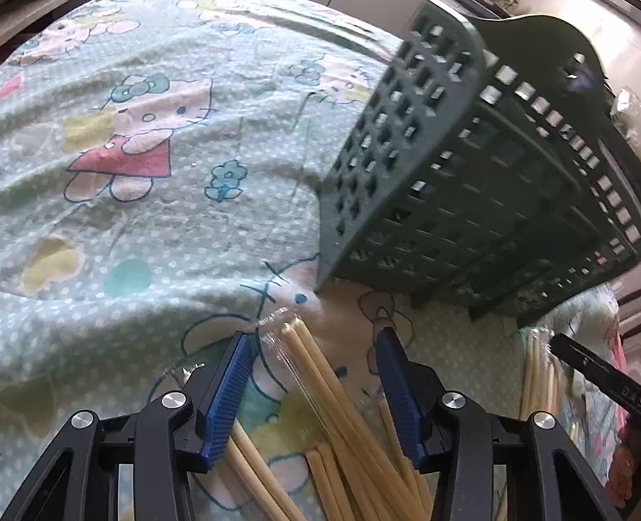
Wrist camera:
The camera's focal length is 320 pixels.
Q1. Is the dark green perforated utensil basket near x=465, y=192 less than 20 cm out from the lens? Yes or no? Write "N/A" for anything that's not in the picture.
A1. yes

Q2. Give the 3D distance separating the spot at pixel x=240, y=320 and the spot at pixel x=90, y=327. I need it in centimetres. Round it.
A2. 6 cm

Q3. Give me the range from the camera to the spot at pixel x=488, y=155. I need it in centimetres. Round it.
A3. 8 cm

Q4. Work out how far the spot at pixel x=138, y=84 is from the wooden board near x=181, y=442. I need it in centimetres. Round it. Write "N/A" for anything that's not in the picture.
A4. N/A

